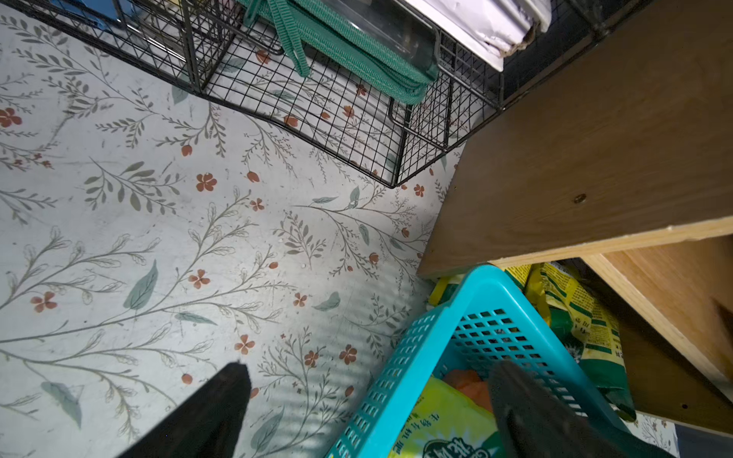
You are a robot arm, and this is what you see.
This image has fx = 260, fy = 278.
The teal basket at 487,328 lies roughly 19 centimeters from the fingertips.
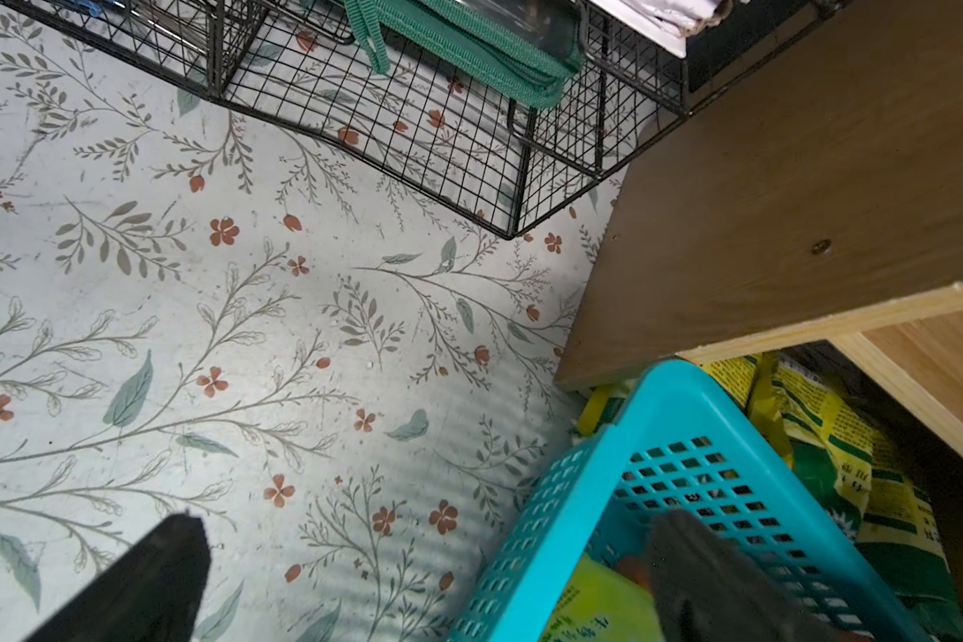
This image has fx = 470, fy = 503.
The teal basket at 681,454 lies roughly 22 centimeters from the fingertips.
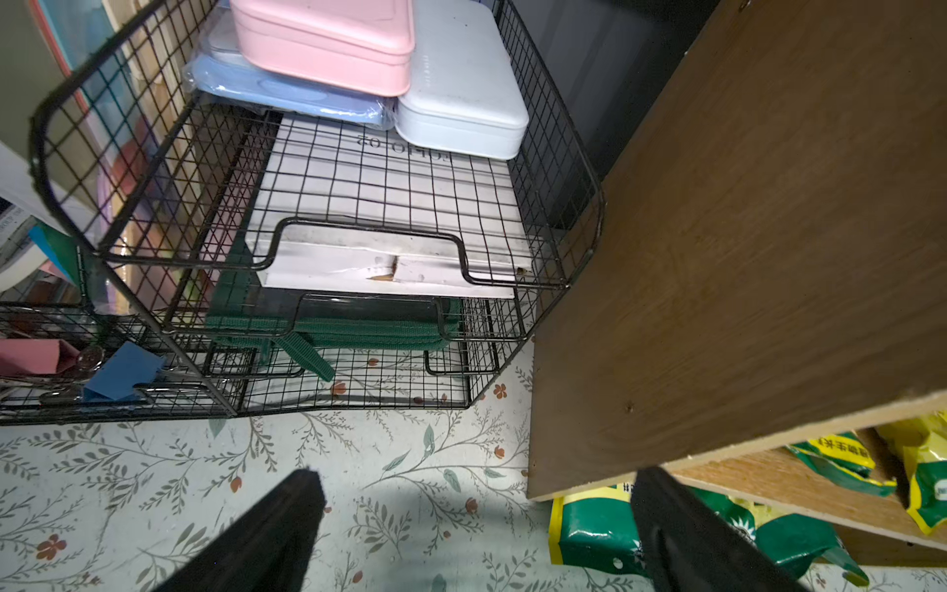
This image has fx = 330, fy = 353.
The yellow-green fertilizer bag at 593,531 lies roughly 27 centimeters from the fingertips.
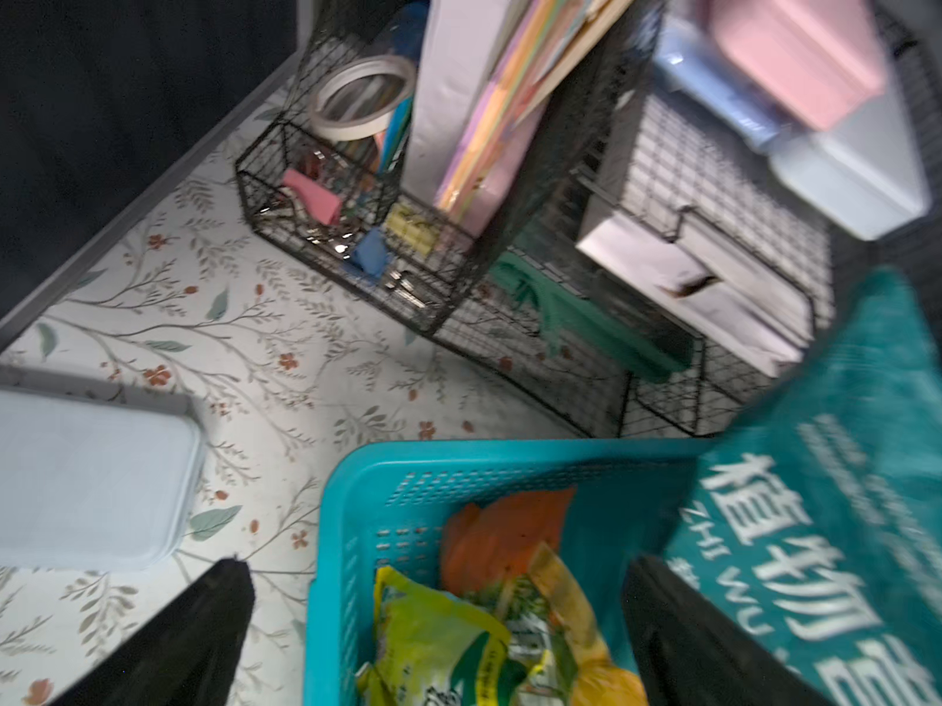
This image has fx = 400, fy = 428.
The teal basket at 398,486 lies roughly 17 centimeters from the fingertips.
